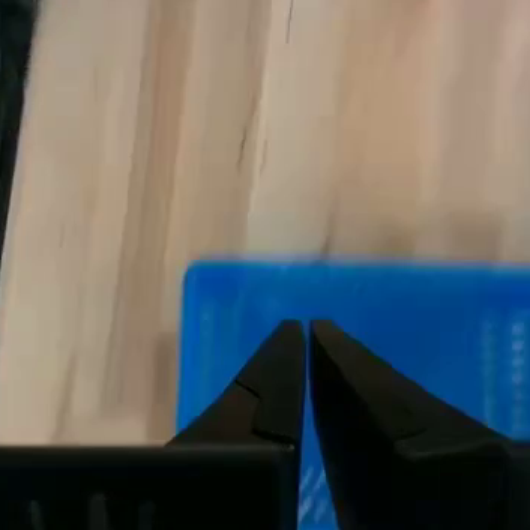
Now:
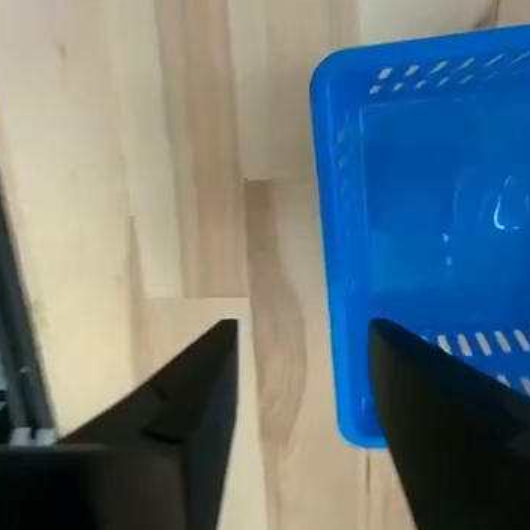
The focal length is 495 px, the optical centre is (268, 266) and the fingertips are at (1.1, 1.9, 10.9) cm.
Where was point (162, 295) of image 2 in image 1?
[84, 409]
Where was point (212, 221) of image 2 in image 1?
[131, 359]
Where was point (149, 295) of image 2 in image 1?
[74, 411]
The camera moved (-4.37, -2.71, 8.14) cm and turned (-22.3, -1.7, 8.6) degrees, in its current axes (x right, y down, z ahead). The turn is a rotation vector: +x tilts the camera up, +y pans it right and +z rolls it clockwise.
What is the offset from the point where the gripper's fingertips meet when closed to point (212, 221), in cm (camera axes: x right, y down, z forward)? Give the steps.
In image 1: (131, 359)
Lens distortion: small
With the camera's turn undone = (131, 359) rotated by (22.3, 1.7, -8.6) degrees = (148, 183)
Parallax in x = 148 − 212 = -64 px
Pixels from centre = 148 − 268 = -120 px
Depth = (focal length × move right − pixels from centre × move ahead) / parallax = (495 × (-4.37) − (-120) × 8.14) / (-64) = (-2163.15 − (-976.8)) / (-64) = -1186.35 / (-64) = 18.5 cm
Right of the camera = (x − centre x) × depth / focal length = (212 − 268) × 18.5 / 495 = -2.1 cm
Down from the camera = (y − centre y) × depth / focal length = (221 − 266) × 18.5 / 495 = -1.7 cm
Offset = (right, down, depth) − fingertips = (-2.1, -1.7, 18.5) − (1.1, 1.9, 10.9) = (-3.2, -3.6, 7.6) cm
Between the fingers? no
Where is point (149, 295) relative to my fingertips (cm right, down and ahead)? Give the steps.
In image 1: (74, 411)
Lens distortion: small
With the camera's turn undone = (74, 411) rotated by (22.3, 1.7, -8.6) degrees = (107, 239)
Parallax in y = 239 − 295 = -56 px
Pixels from centre = 239 − 266 = -27 px
Depth = (focal length × move down − pixels from centre × move ahead) / parallax = (495 × (-2.71) − (-27) × 8.14) / (-56) = (-1341.45 − (-219.78)) / (-56) = -1121.67 / (-56) = 20.0 cm
Right of the camera = (x − centre x) × depth / focal length = (149 − 268) × 20.0 / 495 = -4.8 cm
Down from the camera = (y − centre y) × depth / focal length = (295 − 266) × 20.0 / 495 = 1.2 cm
Offset = (right, down, depth) − fingertips = (-4.8, 1.2, 20.0) − (1.1, 1.9, 10.9) = (-5.9, -0.7, 9.1) cm
Between the fingers? no
